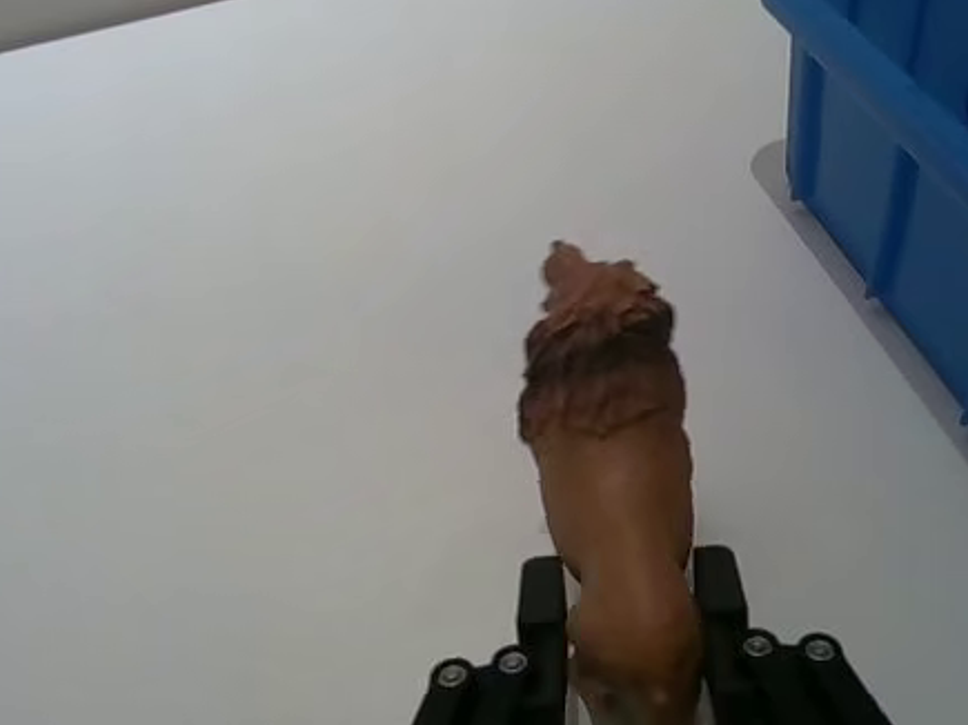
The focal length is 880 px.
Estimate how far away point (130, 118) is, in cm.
33.1
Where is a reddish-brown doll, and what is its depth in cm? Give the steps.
Position in the image: (606, 401)
Edge pixels: (547, 509), (691, 496)
Apparent span = √((691 − 547)² + (509 − 496)²) = 145 px
Real span ≈ 2.7 cm
Distance from the camera = focal length × real span ÷ apparent span = 880 × 2.7 ÷ 145 = 16.4 cm
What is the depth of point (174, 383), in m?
0.24
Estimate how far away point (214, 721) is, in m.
0.18
